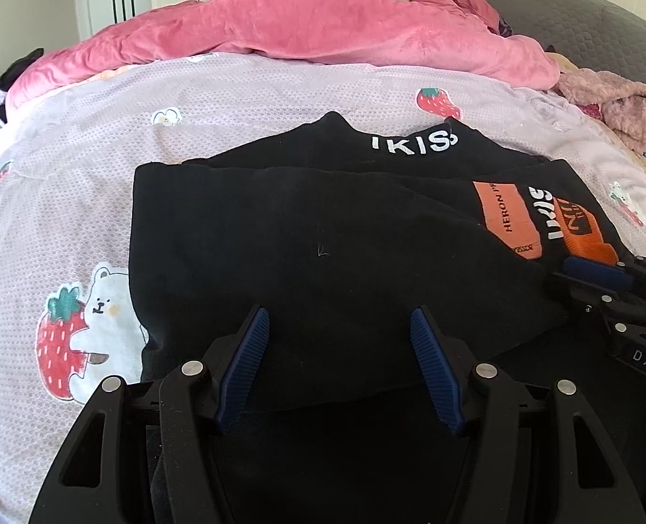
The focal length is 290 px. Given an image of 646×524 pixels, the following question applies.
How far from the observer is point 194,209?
146mm

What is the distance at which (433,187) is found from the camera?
19.1cm

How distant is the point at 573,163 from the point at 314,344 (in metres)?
0.393

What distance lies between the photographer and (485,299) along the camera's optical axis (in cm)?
12.9

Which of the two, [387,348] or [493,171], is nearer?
[387,348]

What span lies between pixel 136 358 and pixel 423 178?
0.213m

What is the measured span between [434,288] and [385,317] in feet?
0.098

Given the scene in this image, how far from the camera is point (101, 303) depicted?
0.430 ft

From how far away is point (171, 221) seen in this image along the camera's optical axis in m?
0.142

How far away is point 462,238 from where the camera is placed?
146 mm

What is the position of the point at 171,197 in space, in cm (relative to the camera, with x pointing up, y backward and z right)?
(3.6, -14.9, -8.7)

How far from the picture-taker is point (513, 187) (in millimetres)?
191

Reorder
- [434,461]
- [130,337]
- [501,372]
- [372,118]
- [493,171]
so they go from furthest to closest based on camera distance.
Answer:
[372,118] → [493,171] → [130,337] → [434,461] → [501,372]

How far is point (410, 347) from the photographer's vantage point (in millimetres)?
112

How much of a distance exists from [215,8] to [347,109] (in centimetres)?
39.0

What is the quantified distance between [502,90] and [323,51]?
321 millimetres

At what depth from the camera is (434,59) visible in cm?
35.8

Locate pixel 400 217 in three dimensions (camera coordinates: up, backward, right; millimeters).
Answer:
(24, -153, 42)

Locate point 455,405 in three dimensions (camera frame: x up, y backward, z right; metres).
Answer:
(-0.038, -0.064, 0.034)

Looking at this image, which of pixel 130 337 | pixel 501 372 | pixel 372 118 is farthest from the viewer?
pixel 372 118

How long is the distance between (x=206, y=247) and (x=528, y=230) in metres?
0.204

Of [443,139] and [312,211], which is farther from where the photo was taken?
[443,139]

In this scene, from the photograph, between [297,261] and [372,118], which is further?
[372,118]
